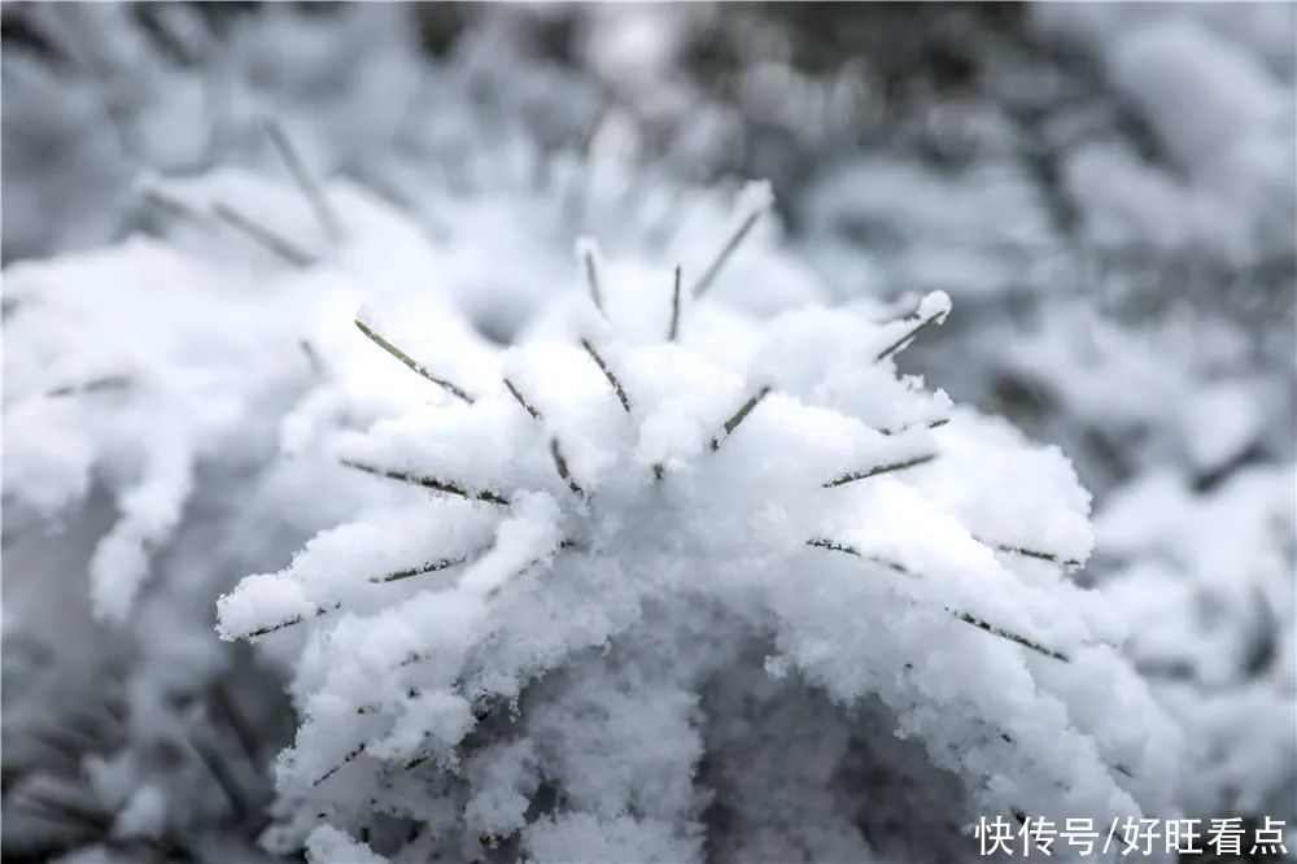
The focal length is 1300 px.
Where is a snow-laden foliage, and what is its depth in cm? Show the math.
Location: (699, 609)
Edges: (226, 602), (1101, 615)
Span in the image = sqrt((1101 - 226)^2 + (615 - 602)^2) = 875 px
Physical span ≈ 13.0 cm
Distance = focal length * physical span / span in the image = 1300 * 13.0 / 875 = 19.3 cm
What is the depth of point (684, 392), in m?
0.193
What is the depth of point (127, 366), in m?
0.241
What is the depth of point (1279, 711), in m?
0.237
